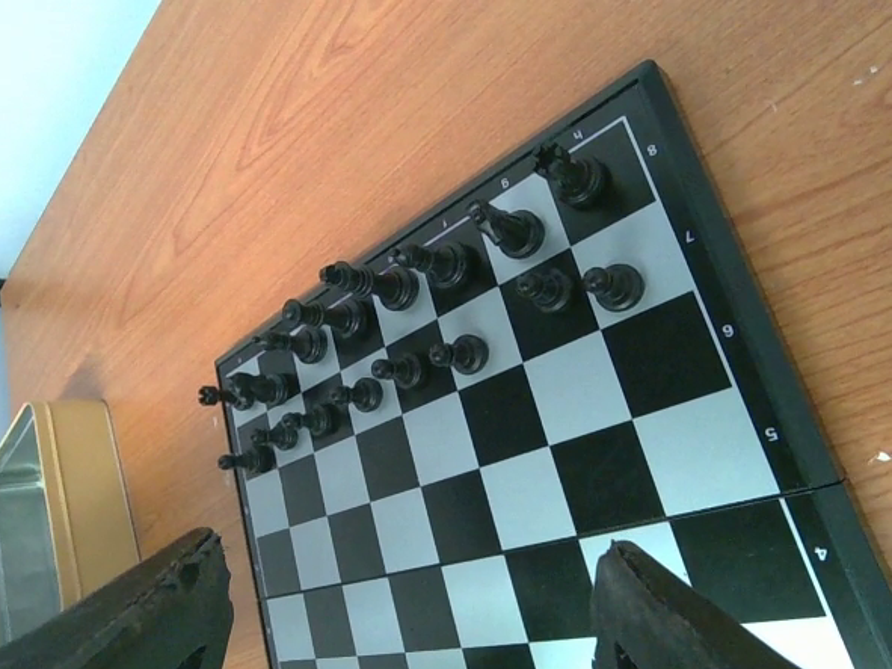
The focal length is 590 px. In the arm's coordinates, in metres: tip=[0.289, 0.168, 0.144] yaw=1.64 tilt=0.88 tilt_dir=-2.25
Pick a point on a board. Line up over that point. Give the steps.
Board: pixel (427, 539)
Spot straight below the gripper: (671, 483)
Offset right in the image ≈ -0.098 m
Offset up in the image ≈ -0.031 m
Image right, in the arm's axes = (cos(yaw), sin(yaw)) = (cos(1.64), sin(1.64)) = (-0.069, 0.998)
Image up, in the arm's axes = (-sin(yaw), cos(yaw)) = (-0.998, -0.069)
Move = offset right * image right + offset up * image up = -0.098 * (-0.069, 0.998) + (-0.031) * (-0.998, -0.069) = (0.038, -0.096) m
New position = tip + move = (0.289, 0.168) + (0.038, -0.096) = (0.327, 0.072) m
Length of the move = sqrt(0.038^2 + (-0.096)^2) = 0.103 m
Lined up already (within 0.02 m)? 0.103 >= 0.02, so no
